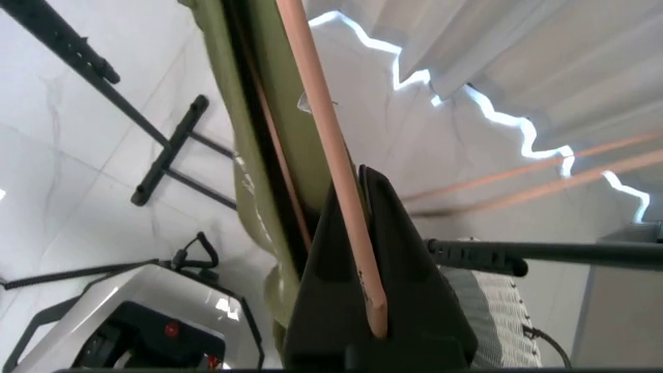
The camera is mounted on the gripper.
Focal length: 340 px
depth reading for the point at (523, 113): 116.0 centimeters
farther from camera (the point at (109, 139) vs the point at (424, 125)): the point at (424, 125)
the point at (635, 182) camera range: 120.3 centimeters
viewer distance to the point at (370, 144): 117.4 centimeters
